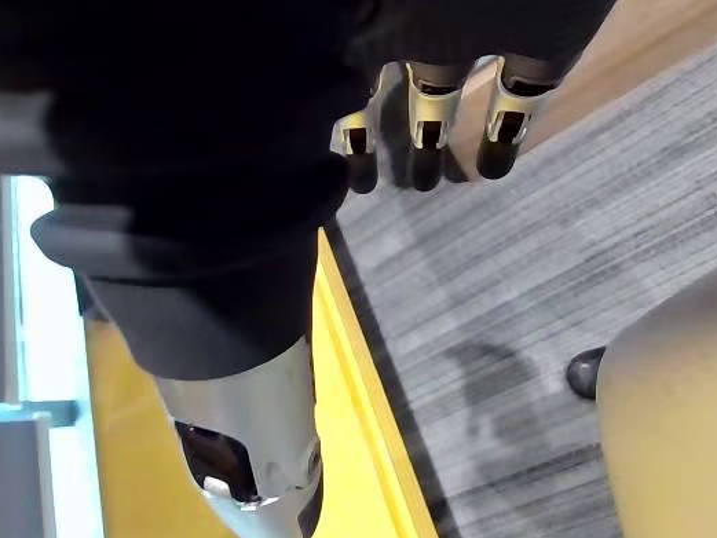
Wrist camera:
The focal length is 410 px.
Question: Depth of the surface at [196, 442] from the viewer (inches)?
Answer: 2.6 inches

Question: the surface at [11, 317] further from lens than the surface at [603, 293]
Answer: yes

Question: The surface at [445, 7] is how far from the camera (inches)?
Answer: 2.8 inches

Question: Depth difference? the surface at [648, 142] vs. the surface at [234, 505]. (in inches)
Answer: 19.8 inches

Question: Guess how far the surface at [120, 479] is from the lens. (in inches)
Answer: 23.5 inches

